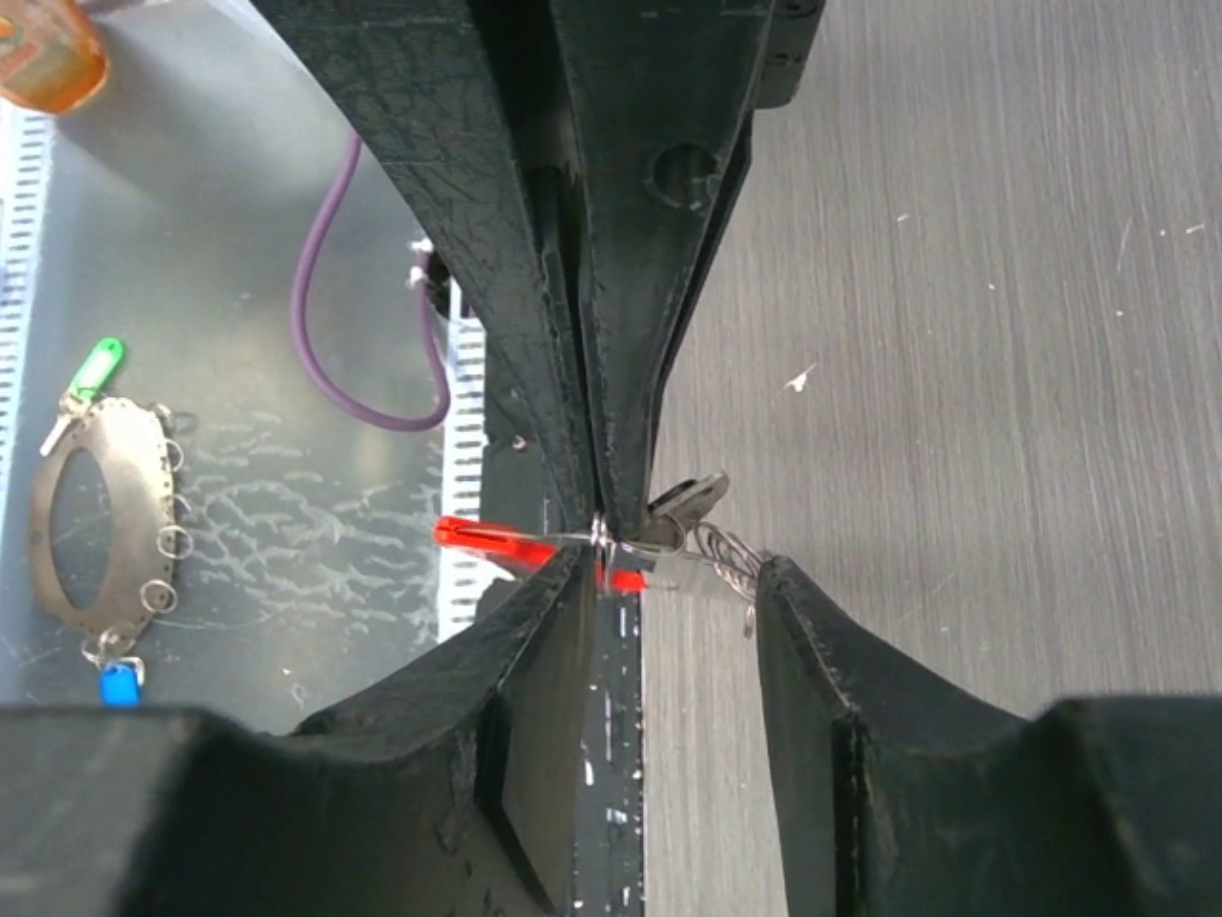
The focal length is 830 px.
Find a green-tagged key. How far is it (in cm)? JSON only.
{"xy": [100, 363], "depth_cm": 58.6}
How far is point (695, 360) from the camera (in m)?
0.516
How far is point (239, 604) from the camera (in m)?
0.537
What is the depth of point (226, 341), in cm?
57.6
